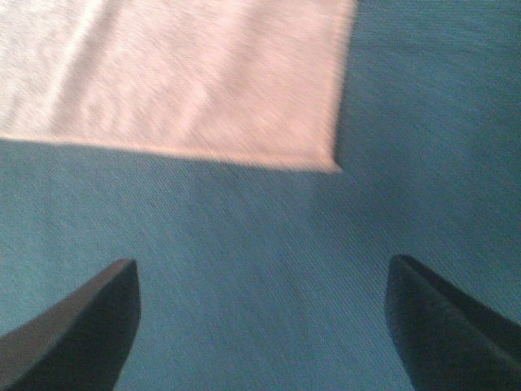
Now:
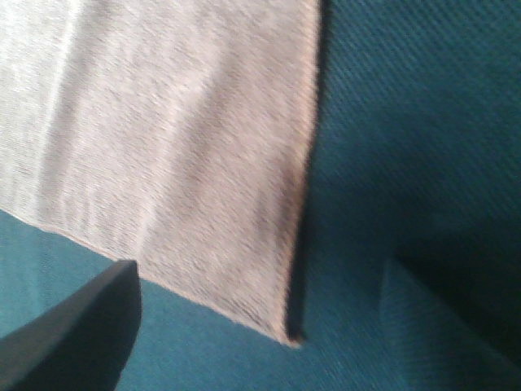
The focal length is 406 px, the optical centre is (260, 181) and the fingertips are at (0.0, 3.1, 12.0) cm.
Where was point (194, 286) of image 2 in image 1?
[245, 145]
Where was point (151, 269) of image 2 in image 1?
[199, 142]
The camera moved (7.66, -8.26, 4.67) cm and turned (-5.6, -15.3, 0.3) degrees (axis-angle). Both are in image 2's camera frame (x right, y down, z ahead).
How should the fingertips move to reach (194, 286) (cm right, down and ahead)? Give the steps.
In image 1: (245, 145)
Lens distortion: small
Without the rotation = (245, 145) rotated by (5.6, 15.3, -0.3) degrees = (355, 103)
Shift in y = 103 - 286 = -183 px
Pixels from centre = 103 - 181 = -78 px
Depth = (focal length · move down - pixels from centre · move ahead) / shift = (406 · (-8.26) - (-78) · 4.67) / (-183) = (-3353.56 - (-364.26)) / (-183) = -2989.3 / (-183) = 16.3 cm
Right of the camera = (x - centre x) · depth / focal length = (194 - 260) · 16.3 / 406 = -2.6 cm
Down from the camera = (y - centre y) · depth / focal length = (286 - 181) · 16.3 / 406 = 4.2 cm
Offset = (right, down, depth) - fingertips = (-2.6, 4.2, 16.3) - (0.0, 3.1, 12.0) = (-2.6, 1.1, 4.3) cm
Between the fingers? no
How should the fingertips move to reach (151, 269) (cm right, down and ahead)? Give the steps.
In image 1: (199, 142)
Lens distortion: small
Without the rotation = (199, 142) rotated by (5.6, 15.3, -0.3) degrees = (308, 102)
Shift in y = 102 - 269 = -167 px
Pixels from centre = 102 - 181 = -79 px
Depth = (focal length · move down - pixels from centre · move ahead) / shift = (406 · (-8.26) - (-79) · 4.67) / (-167) = (-3353.56 - (-368.93)) / (-167) = -2984.63 / (-167) = 17.9 cm
Right of the camera = (x - centre x) · depth / focal length = (151 - 260) · 17.9 / 406 = -4.8 cm
Down from the camera = (y - centre y) · depth / focal length = (269 - 181) · 17.9 / 406 = 3.9 cm
Offset = (right, down, depth) - fingertips = (-4.8, 3.9, 17.9) - (0.0, 3.1, 12.0) = (-4.8, 0.8, 5.9) cm
Between the fingers? no
